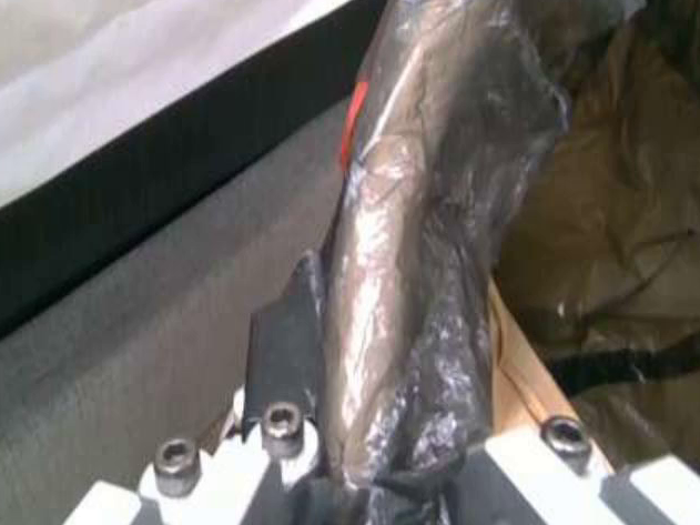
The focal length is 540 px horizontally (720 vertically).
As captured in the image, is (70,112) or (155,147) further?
(155,147)

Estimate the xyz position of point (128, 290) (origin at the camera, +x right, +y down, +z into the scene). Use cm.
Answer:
(-13.1, 1.2, 30.9)

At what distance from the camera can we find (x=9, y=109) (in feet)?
0.442

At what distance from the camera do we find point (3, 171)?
144 mm

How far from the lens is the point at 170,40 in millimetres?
168

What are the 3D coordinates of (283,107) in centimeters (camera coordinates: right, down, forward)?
(-4.7, -8.1, 38.1)

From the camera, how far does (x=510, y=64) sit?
0.430ft

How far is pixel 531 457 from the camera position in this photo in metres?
0.091

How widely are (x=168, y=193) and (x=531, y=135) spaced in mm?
231

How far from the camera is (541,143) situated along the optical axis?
0.145 meters

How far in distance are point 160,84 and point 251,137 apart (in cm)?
18.8

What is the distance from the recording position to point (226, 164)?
1.163 ft

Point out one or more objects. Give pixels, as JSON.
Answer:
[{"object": "crinkled liner", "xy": [409, 291]}]

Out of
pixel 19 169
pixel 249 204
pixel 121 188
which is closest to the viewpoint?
pixel 19 169

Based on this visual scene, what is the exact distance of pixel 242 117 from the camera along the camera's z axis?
1.132ft

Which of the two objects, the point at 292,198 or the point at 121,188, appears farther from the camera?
the point at 292,198

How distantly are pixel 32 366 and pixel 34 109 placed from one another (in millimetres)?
156

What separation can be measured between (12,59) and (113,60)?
0.101ft
